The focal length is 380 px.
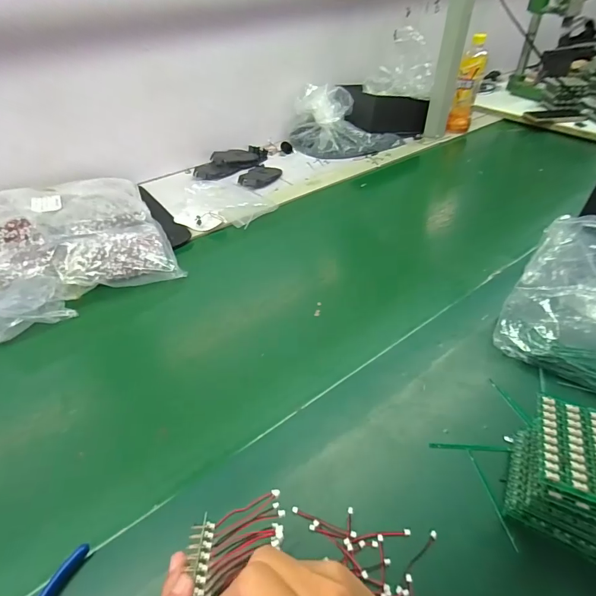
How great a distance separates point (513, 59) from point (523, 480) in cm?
155.5

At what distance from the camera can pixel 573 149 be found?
1.053 meters

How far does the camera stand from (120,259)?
0.577 meters

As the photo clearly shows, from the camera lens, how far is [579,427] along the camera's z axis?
29.9 centimetres

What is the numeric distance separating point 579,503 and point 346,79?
3.477 ft

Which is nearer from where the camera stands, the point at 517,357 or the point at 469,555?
the point at 469,555

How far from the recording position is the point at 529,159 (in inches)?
47.35

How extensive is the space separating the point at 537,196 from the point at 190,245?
114.4 centimetres

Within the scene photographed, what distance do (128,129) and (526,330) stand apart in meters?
0.901

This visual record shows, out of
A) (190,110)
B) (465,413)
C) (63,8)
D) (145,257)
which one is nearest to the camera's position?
(465,413)

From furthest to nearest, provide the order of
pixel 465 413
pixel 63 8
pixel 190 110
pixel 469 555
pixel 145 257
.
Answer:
pixel 190 110
pixel 63 8
pixel 145 257
pixel 465 413
pixel 469 555

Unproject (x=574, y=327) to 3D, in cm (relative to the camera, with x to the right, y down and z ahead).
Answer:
(34.0, 3.7, 46.2)

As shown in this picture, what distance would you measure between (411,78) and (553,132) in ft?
1.543

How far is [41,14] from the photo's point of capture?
680 millimetres

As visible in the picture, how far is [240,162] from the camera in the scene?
35.97 inches

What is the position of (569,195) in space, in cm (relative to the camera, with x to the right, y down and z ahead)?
(80.5, -30.4, 111.5)

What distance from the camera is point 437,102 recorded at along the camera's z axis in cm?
95.3

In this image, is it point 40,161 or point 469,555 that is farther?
point 40,161

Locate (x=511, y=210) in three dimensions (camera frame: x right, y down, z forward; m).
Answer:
(0.763, -0.313, 1.345)

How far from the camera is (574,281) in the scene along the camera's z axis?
53.2 centimetres

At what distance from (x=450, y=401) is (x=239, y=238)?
1.528ft

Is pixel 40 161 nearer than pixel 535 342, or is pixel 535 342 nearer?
pixel 535 342

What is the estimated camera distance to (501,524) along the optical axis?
0.328 m
